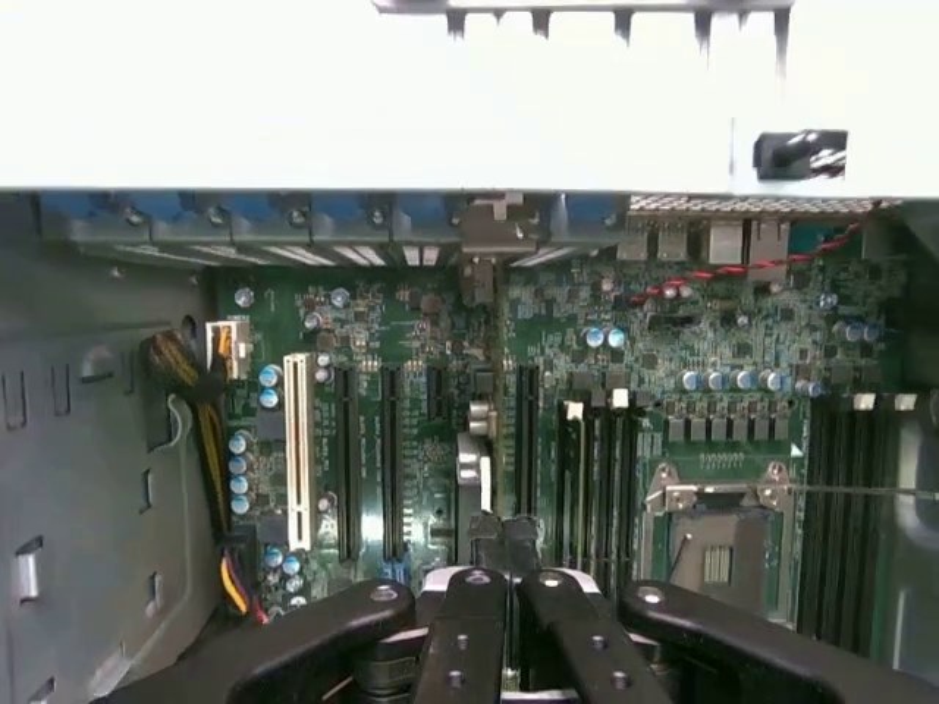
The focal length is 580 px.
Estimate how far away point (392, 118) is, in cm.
10.8
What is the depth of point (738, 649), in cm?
8.7
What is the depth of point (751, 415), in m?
0.275
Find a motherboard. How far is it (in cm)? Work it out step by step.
Position in the image: (621, 395)
Endpoints: (227, 414), (811, 422)
Size in pixels = √((811 - 227)² + (422 - 414)²) = 584 px
Physical size ≈ 27.6 cm
Distance from the camera = focal length · physical size / size in pixels = 580 · 27.6 / 584 = 27.4 cm
